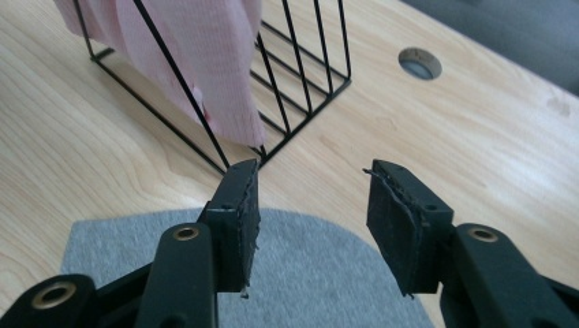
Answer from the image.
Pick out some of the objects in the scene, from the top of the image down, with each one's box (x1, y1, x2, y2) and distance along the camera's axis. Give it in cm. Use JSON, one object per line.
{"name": "black wire basket", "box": [74, 0, 351, 174], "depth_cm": 30.3}
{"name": "gray cloth", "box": [61, 209, 432, 328], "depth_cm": 20.6}

